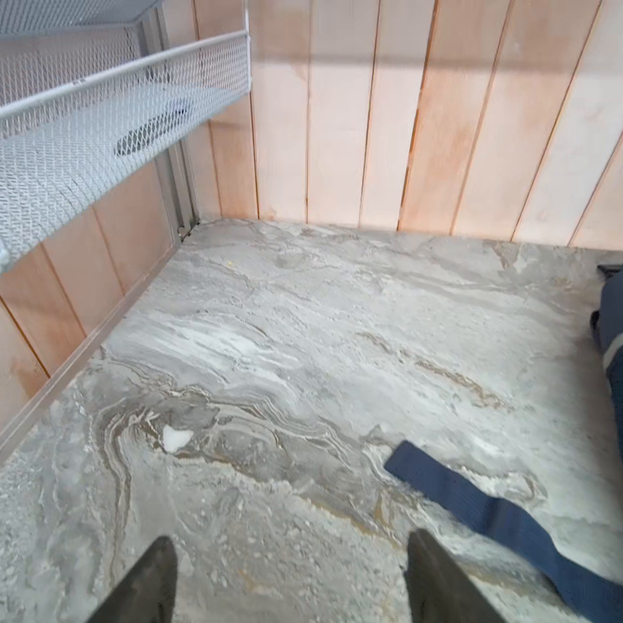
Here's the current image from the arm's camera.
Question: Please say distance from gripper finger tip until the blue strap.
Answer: 18.2 cm

